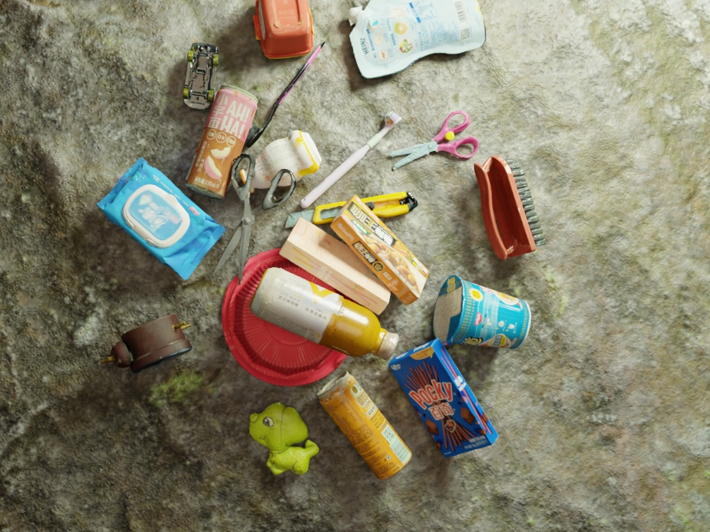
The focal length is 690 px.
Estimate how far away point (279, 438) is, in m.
0.927
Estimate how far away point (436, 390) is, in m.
0.932
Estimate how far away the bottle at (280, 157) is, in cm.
94.5
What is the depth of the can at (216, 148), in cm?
94.0
